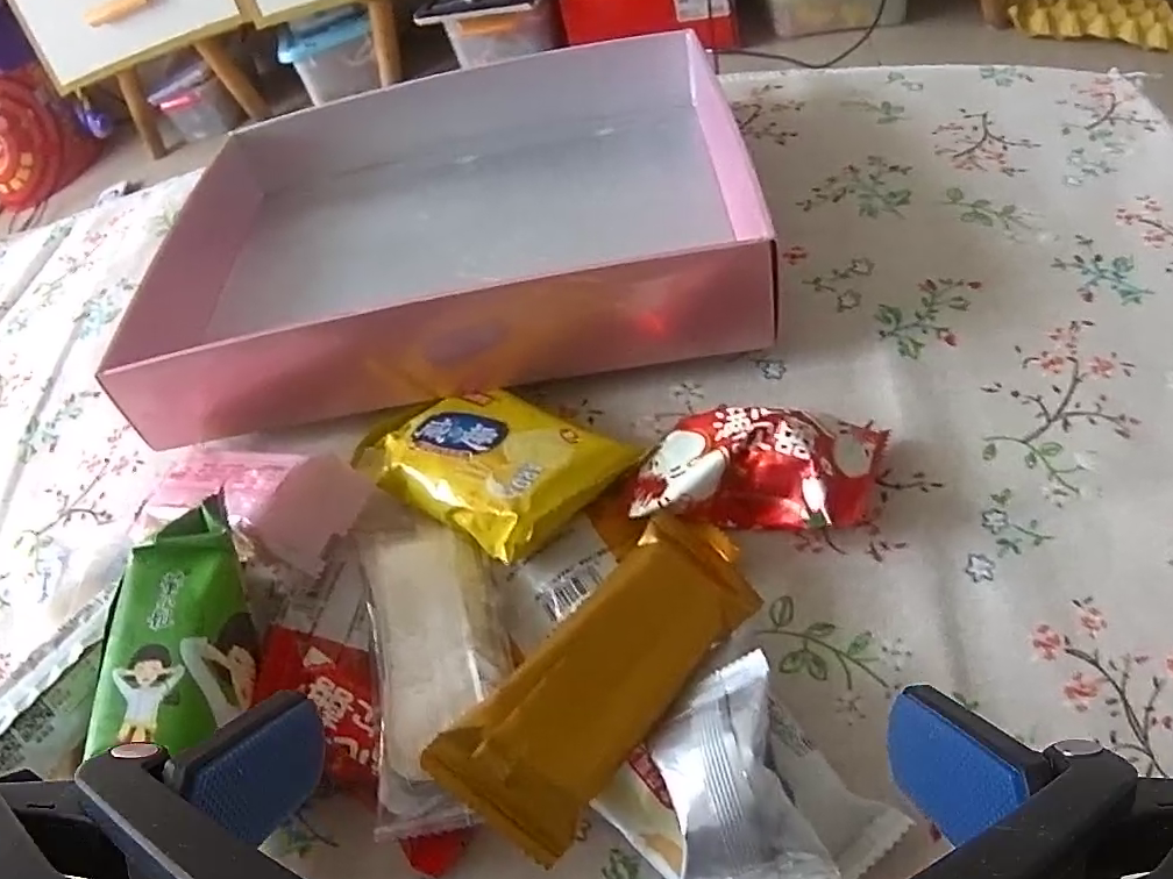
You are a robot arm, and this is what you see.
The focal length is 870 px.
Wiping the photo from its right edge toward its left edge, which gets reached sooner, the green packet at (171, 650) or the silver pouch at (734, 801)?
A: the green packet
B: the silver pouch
B
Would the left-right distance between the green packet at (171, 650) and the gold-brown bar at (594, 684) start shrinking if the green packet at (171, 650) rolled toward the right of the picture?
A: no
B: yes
B
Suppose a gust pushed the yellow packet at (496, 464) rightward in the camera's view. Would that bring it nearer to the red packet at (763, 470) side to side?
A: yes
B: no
A
